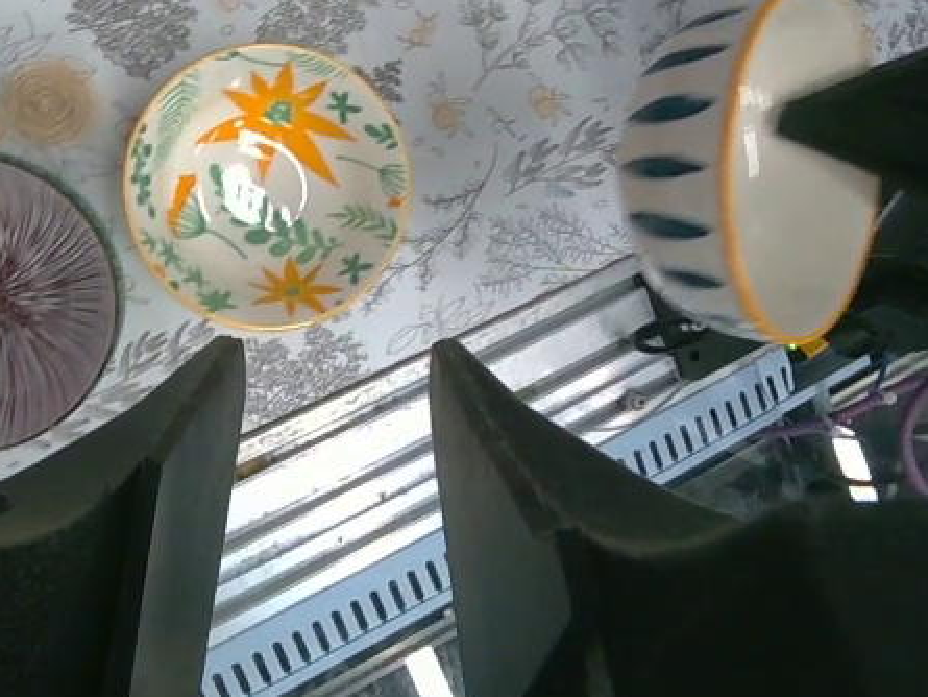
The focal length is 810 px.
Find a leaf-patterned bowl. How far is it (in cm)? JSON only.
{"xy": [267, 155], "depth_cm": 38.8}
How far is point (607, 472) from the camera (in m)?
0.087
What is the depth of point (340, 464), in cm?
41.3
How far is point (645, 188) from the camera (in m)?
0.235
